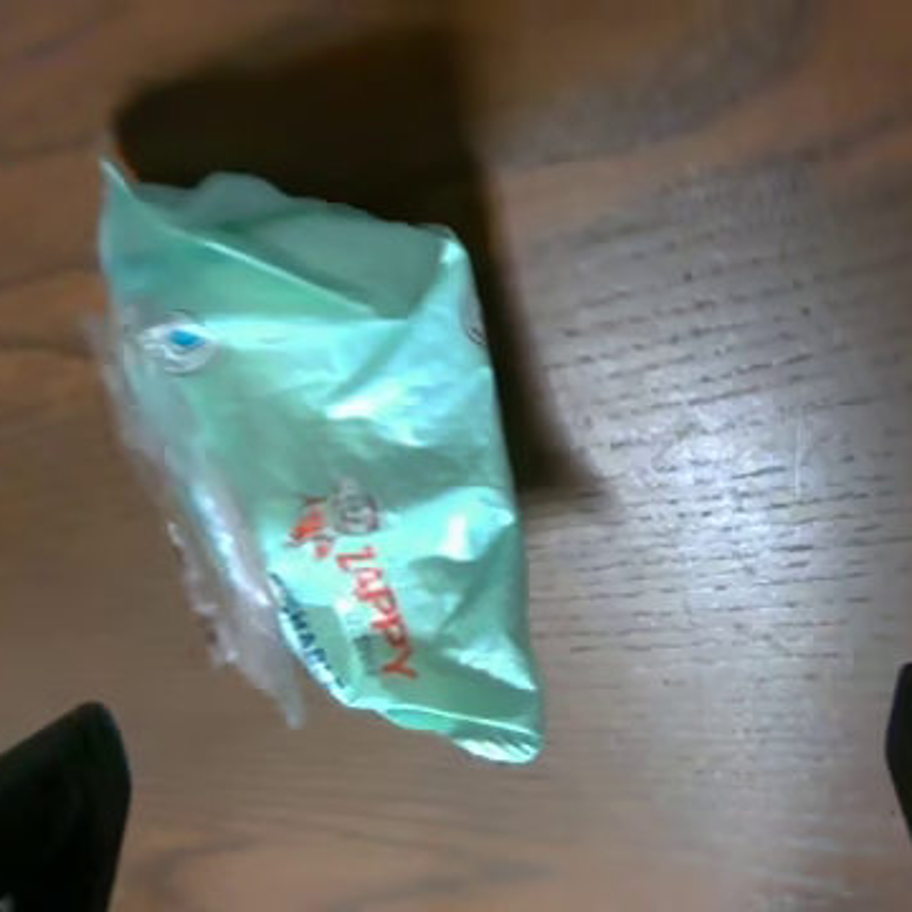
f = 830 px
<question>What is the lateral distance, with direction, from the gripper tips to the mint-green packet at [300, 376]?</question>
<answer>1.2 inches left</answer>
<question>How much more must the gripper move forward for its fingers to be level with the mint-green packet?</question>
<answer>2.2 inches</answer>
